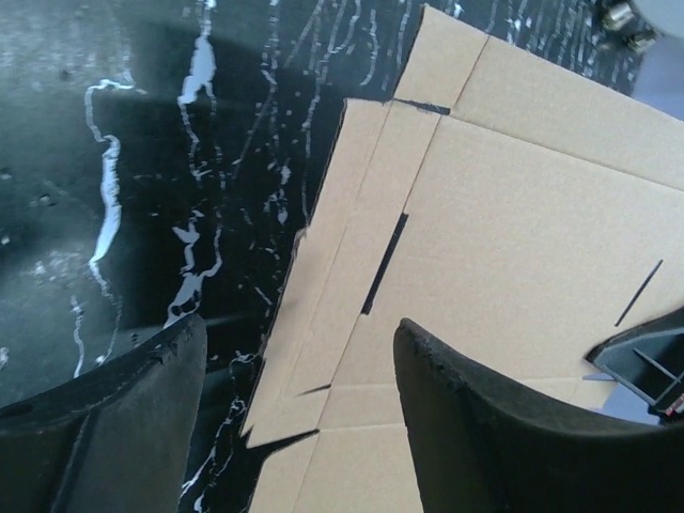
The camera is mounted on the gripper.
1. How far off is the paper box @ (523, 214) from whoever took this picture?
roughly 8.7 in
2. What is the distance between the camera and the surface at (170, 226)?
roughly 7.7 in
3. please estimate depth for the surface at (597, 234)
roughly 10.0 in
4. Does the camera see the surface at (305, 439) from a shorter distance than the surface at (525, 72)?
no
